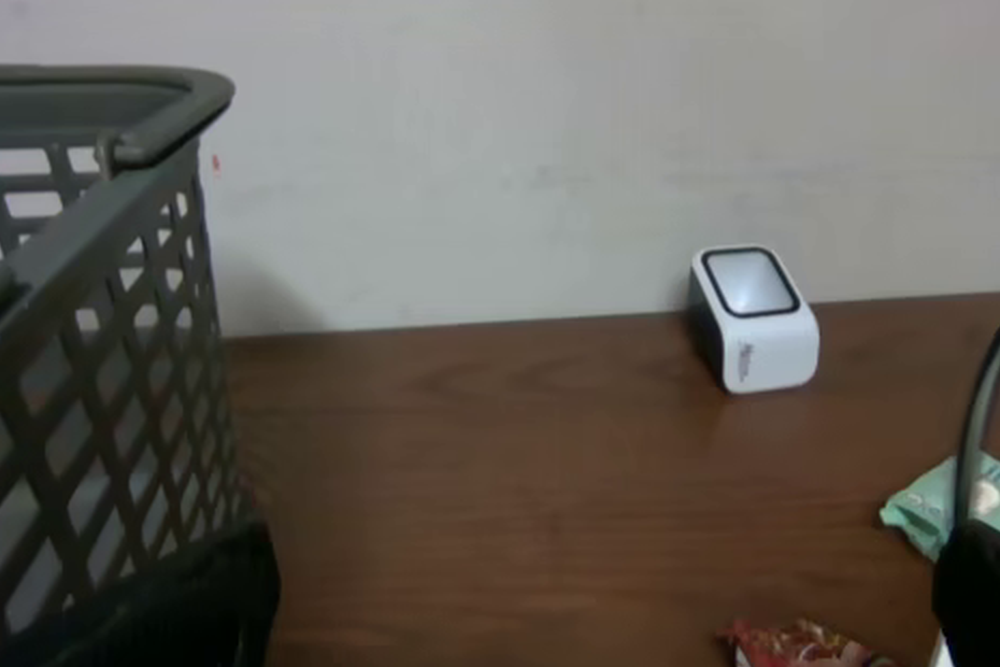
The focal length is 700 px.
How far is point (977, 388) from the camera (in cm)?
59.0
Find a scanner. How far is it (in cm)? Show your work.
Pixel: (753, 319)
Edge pixels: (741, 248), (761, 391)
Apparent size = √((761 − 741)² + (391 − 248)²) = 144 px
Physical size ≈ 12.6 cm
Distance = focal length × physical size ÷ apparent size = 700 × 12.6 ÷ 144 = 61.2 cm
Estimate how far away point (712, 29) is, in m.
0.58
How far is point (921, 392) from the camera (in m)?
0.59
